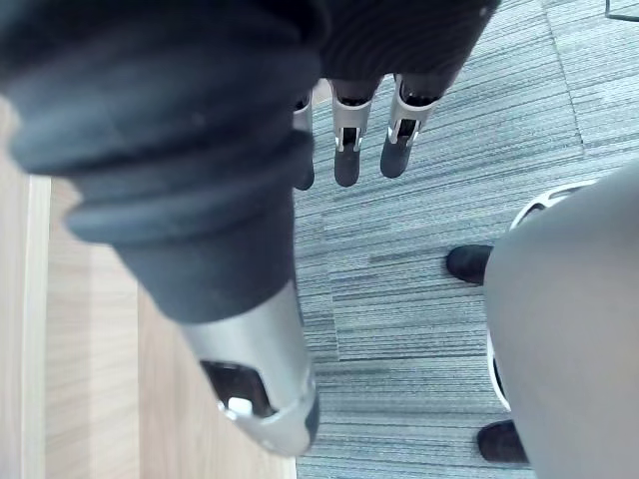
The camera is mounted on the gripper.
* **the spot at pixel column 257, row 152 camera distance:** 47 mm.
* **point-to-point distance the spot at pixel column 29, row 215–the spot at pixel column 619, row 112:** 811 mm.
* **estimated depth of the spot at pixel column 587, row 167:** 498 mm.
